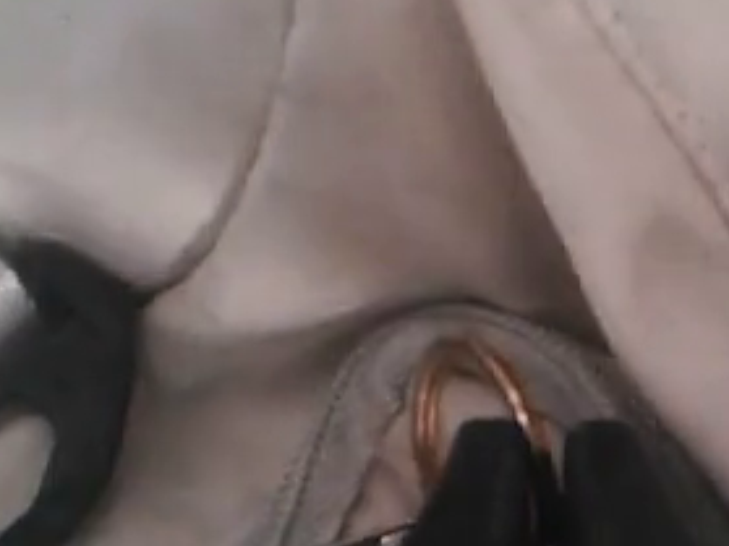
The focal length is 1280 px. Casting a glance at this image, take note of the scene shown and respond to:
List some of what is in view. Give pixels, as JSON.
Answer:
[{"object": "copper-coloured ring", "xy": [458, 382]}]

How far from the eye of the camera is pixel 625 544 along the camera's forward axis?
92mm

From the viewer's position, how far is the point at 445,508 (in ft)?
0.323

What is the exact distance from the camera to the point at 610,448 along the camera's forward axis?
10.7cm

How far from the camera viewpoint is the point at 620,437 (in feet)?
0.362
